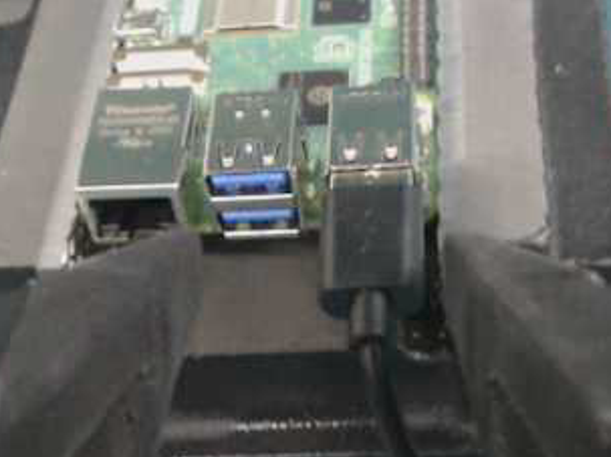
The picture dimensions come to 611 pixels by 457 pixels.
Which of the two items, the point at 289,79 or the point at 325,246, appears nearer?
the point at 325,246

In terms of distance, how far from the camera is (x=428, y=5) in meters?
0.226

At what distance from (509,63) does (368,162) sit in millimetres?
40

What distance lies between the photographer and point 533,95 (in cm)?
20.7

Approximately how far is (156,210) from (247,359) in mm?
31

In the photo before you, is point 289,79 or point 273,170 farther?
point 289,79

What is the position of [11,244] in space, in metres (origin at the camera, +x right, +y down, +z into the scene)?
(-0.045, 0.002, 0.201)

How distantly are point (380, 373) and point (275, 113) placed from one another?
46 millimetres

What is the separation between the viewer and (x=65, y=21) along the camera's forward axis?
23.9cm

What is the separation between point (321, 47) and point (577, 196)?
53 mm

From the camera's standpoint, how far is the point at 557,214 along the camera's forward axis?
0.199 metres

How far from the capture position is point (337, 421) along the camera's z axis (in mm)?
226

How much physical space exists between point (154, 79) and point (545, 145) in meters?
0.065

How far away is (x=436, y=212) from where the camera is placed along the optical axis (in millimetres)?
199

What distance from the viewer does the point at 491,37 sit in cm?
21.8

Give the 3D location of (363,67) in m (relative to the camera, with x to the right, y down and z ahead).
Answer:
(0.010, -0.027, 0.221)

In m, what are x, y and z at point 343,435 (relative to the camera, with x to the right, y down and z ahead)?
(0.007, 0.036, 0.225)

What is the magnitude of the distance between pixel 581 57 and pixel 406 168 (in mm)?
54

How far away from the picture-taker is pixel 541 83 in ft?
0.715

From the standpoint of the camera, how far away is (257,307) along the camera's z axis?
0.219m

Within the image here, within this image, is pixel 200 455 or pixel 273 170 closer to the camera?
pixel 273 170
